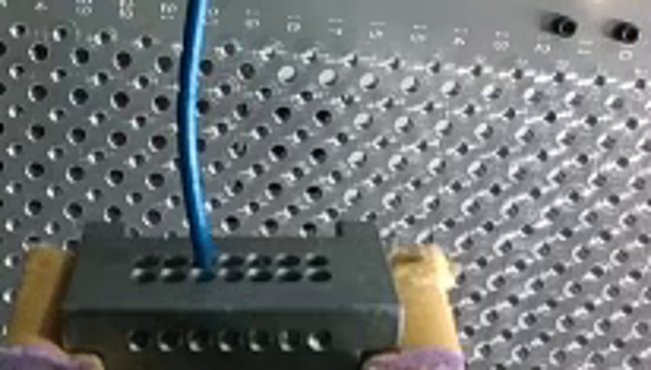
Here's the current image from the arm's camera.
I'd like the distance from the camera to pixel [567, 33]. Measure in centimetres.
46.0 cm.

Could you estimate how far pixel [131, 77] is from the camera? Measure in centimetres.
43.9 cm.

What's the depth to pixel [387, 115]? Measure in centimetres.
46.4 cm.

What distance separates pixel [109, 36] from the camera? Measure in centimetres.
43.2 cm.

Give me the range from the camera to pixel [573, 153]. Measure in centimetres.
48.3 cm.

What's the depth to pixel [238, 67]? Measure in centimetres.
44.3 cm.

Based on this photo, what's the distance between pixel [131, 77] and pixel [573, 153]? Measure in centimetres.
21.9 cm.

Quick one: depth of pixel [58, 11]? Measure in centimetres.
42.2 cm.

